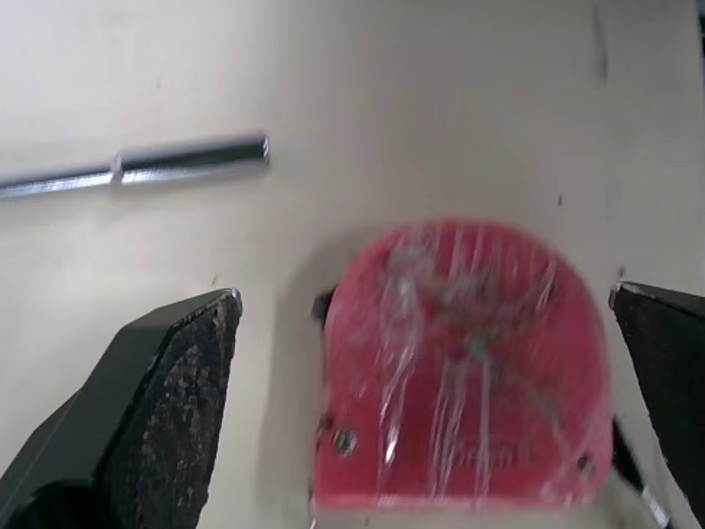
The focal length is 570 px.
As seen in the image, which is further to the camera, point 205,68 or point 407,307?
point 205,68

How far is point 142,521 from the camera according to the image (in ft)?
0.21

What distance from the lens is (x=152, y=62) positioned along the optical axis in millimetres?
128

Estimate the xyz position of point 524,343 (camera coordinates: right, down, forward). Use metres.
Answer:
(0.032, 0.015, 0.102)

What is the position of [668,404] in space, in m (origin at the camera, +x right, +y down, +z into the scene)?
(0.049, 0.022, 0.085)

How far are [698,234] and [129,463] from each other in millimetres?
127

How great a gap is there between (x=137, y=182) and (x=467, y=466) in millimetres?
86

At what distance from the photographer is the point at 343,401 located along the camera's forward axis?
0.10 meters

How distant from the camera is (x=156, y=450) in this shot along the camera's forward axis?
69 mm

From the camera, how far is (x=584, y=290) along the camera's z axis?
10.5 cm

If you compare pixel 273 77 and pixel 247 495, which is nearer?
pixel 247 495

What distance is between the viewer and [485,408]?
9.8 cm

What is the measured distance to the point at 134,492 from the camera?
0.210 ft

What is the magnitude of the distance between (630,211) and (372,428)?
0.08 metres

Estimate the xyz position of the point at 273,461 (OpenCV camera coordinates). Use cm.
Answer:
(-1.4, 3.7, 10.6)

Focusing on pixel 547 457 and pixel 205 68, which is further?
pixel 205 68

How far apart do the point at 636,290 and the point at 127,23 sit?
124 mm

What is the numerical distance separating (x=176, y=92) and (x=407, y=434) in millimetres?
88

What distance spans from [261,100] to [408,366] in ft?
0.23

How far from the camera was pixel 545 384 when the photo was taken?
0.326ft

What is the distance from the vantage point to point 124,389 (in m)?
0.07
